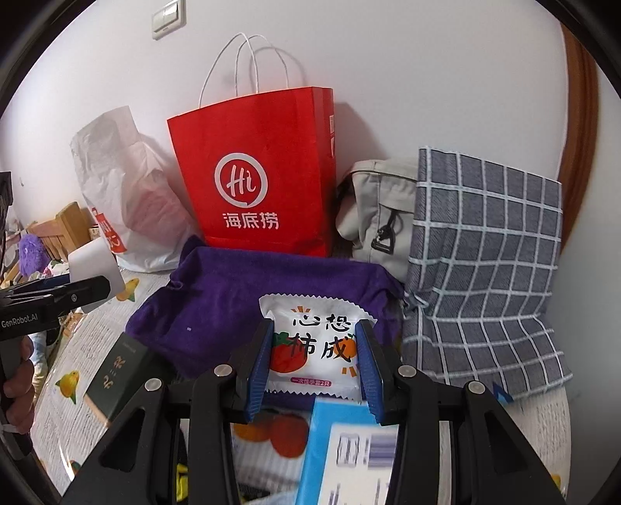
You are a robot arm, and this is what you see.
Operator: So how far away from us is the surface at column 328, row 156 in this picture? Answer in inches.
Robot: 12.4
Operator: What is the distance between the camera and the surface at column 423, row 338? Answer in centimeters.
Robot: 24.1
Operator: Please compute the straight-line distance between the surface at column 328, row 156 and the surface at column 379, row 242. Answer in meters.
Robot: 0.142
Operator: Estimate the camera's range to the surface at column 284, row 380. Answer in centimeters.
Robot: 9.9
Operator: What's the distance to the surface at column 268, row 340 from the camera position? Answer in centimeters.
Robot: 10.0
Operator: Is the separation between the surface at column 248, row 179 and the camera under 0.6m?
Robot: Yes
